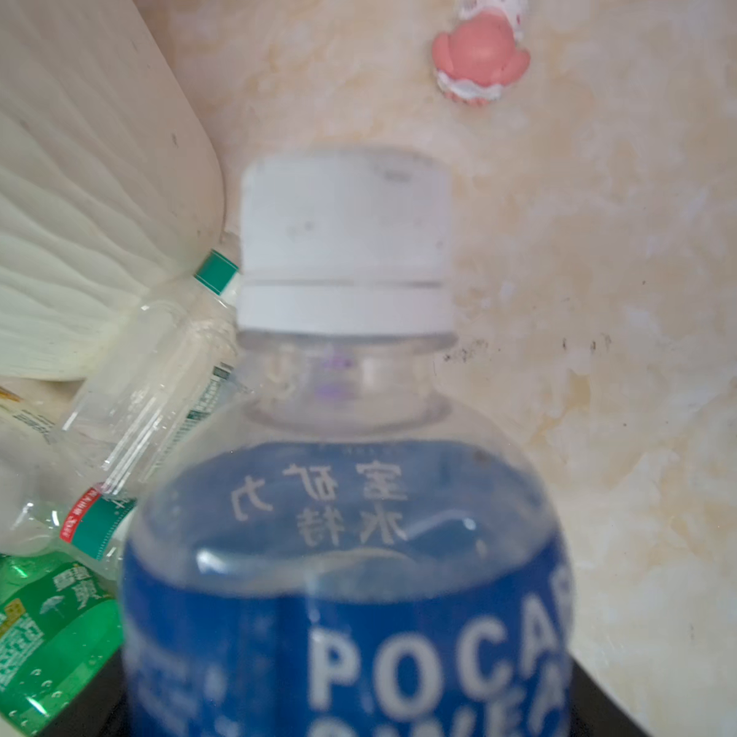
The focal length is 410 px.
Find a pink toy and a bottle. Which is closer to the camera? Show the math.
Pink toy: at (478, 59), depth ≈ 25.3 cm
Bottle: at (40, 623), depth ≈ 20.7 cm
Depths: 20.7 < 25.3
Closer: bottle
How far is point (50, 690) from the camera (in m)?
0.20
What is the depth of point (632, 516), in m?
0.22
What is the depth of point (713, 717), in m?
0.20
